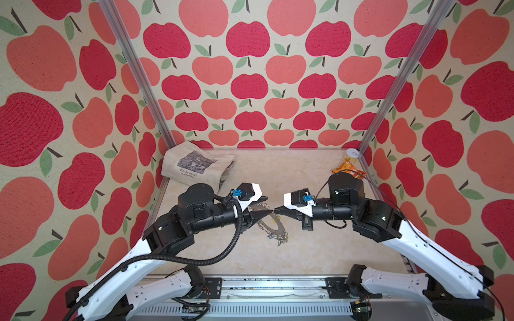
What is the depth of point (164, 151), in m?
1.098
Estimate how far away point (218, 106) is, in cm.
106.6
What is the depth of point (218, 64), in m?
0.900
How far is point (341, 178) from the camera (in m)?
0.444
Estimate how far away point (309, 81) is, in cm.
96.8
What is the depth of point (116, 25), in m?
0.753
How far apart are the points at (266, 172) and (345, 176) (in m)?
0.703
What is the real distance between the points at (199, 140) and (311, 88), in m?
0.724
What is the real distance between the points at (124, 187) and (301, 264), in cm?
80.3
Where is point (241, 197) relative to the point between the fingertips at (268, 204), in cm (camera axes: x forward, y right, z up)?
-11.5, -6.5, 3.7
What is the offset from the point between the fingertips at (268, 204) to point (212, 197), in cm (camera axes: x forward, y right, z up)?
-13.4, -12.4, 4.0
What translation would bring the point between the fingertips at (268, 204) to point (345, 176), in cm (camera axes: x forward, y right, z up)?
-9.2, 16.9, 8.1
